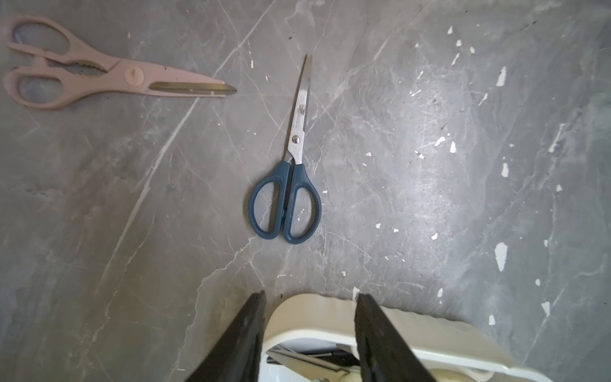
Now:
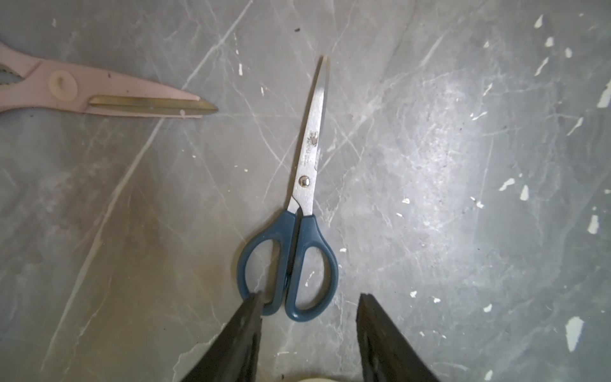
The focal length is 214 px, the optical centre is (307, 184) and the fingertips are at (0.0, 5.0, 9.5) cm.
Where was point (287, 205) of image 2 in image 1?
[284, 157]
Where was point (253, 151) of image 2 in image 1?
[260, 120]
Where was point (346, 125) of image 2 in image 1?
[324, 101]
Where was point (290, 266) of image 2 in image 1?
[286, 202]
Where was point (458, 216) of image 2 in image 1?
[406, 165]
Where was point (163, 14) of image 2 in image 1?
[201, 28]
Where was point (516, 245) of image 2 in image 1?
[450, 186]
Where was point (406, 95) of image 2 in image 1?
[364, 79]
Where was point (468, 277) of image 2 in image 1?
[418, 211]
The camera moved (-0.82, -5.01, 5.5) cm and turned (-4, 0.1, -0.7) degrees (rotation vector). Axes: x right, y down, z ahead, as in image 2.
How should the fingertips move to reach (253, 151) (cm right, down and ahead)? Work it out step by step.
Same point in image 1: (260, 120)
Lens distortion: small, but non-square pixels can throw off triangulation
Depth by eye ≈ 13.8 cm
Right of the camera = (x - centre x) * depth / focal length = (253 - 307) * 13.8 / 214 = -3.5 cm
Down from the camera = (y - centre y) * depth / focal length = (151 - 184) * 13.8 / 214 = -2.1 cm
Offset = (right, down, depth) - fingertips = (-3.5, -2.1, 13.8) - (0.0, 5.0, 9.5) = (-3.5, -7.1, 4.3) cm
Is that point where the fingertips would close? no
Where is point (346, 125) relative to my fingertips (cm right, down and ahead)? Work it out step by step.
Same point in image 1: (324, 101)
Lens distortion: small
Without the rotation = (324, 101) rotated by (4, -0.1, 0.7) degrees = (325, 84)
Shift in y = 84 - 125 = -41 px
Pixels from centre = 84 - 184 = -100 px
Depth = (focal length * move down - pixels from centre * move ahead) / shift = (214 * (-5.01) - (-100) * 5.5) / (-41) = (-1072.14 - (-550)) / (-41) = -522.14 / (-41) = 12.7 cm
Right of the camera ≈ 2.3 cm
Down from the camera ≈ -3.3 cm
Offset = (right, down, depth) - fingertips = (2.3, -3.3, 12.7) - (0.0, 5.0, 9.5) = (2.3, -8.3, 3.2) cm
Is that point where the fingertips would close? no
